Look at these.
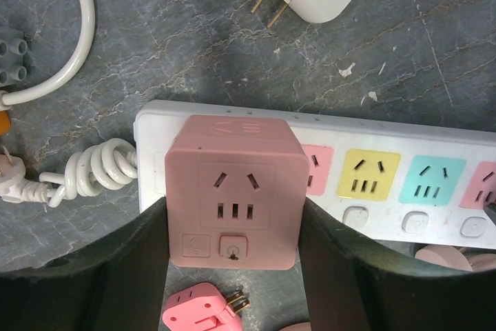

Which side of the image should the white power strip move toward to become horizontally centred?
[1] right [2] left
[2] left
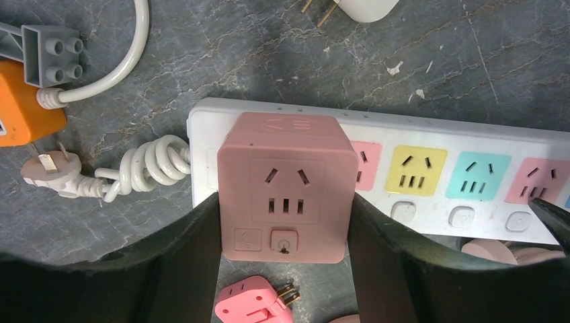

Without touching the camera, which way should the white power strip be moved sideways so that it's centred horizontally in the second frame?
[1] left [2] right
[1] left
